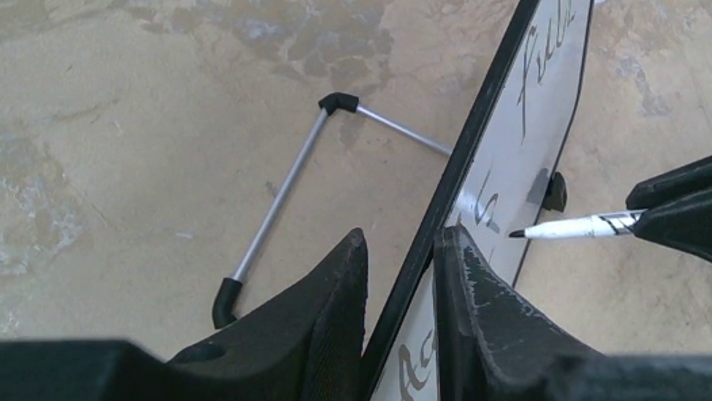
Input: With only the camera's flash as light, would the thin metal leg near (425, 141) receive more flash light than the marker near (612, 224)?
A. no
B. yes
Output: A
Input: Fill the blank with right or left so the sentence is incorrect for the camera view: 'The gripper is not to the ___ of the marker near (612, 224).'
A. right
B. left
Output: B
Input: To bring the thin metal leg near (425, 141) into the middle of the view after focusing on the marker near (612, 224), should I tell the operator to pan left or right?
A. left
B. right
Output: A
